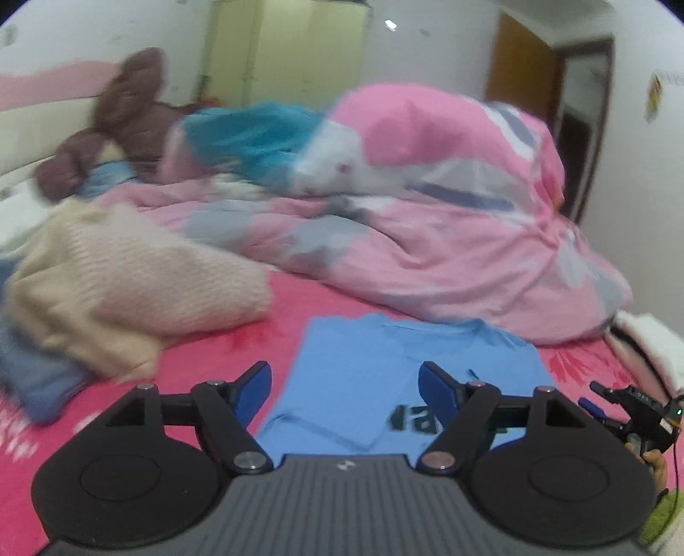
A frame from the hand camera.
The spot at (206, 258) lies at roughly 17.6 inches from the camera.
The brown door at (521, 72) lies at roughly 72.1 inches from the camera.
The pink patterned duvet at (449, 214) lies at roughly 25.4 inches from the camera.
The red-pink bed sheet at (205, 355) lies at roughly 16.7 inches from the camera.
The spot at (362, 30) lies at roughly 63.0 inches from the camera.
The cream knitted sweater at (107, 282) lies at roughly 11.6 inches from the camera.
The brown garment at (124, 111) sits 28.7 inches from the camera.
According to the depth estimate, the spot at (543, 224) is 26.9 inches from the camera.
